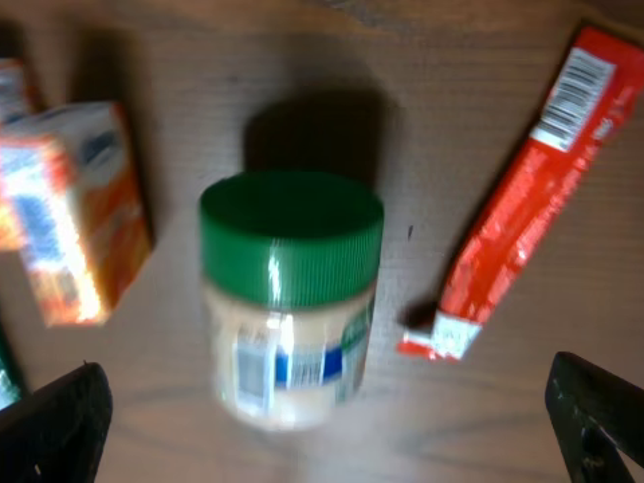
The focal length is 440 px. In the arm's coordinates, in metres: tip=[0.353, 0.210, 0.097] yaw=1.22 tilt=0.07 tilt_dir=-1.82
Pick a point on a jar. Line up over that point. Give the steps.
Jar: pixel (291, 222)
Spot straight below the gripper: (330, 288)
Offset right in the image ≈ -0.013 m
Offset up in the image ≈ 0.019 m
Image right, in the arm's axes = (cos(yaw), sin(yaw)) = (cos(1.22), sin(1.22)) = (0.344, 0.939)
Image up, in the arm's axes = (-sin(yaw), cos(yaw)) = (-0.939, 0.344)
Move = offset right · image right + offset up · image up = -0.013 · (0.344, 0.939) + 0.019 · (-0.939, 0.344) = (-0.022, -0.006) m
Goal = tip + move = (0.353, 0.210) + (-0.022, -0.006) = (0.331, 0.204) m
Length of the move = √((-0.022)² + (-0.006)²) = 0.023 m
Lined up already (within 0.02 m)? 0.023 ≥ 0.02, so no
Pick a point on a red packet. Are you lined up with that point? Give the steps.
Red packet: pixel (608, 71)
Spot straight below the gripper: (330, 288)
Offset right in the image ≈ 0.094 m
Offset up in the image ≈ 0.062 m
Image right, in the arm's axes = (cos(yaw), sin(yaw)) = (cos(1.22), sin(1.22)) = (0.344, 0.939)
Image up, in the arm's axes = (-sin(yaw), cos(yaw)) = (-0.939, 0.344)
Move = offset right · image right + offset up · image up = 0.094 · (0.344, 0.939) + 0.062 · (-0.939, 0.344) = (-0.026, 0.110) m
Goal = tip + move = (0.353, 0.210) + (-0.026, 0.110) = (0.327, 0.320) m
Length of the move = √((-0.026)² + 0.110²) = 0.113 m
Lined up (within 0.02 m)? 0.113 ≥ 0.02, so no
